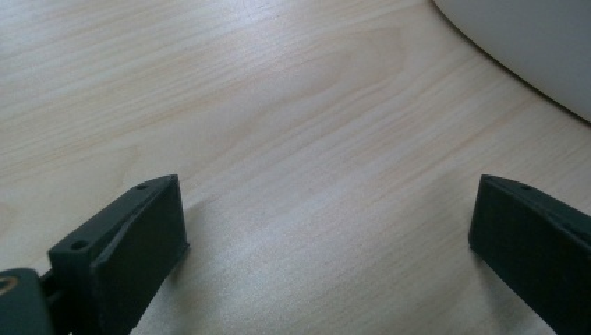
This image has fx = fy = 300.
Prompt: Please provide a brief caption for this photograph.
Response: Robot gripper above a light wood-grain surface

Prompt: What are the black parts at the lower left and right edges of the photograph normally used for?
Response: Grasping and holding objects

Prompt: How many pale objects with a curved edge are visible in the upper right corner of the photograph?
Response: There is one such object.

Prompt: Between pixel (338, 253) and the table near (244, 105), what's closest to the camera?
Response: pixel (338, 253)

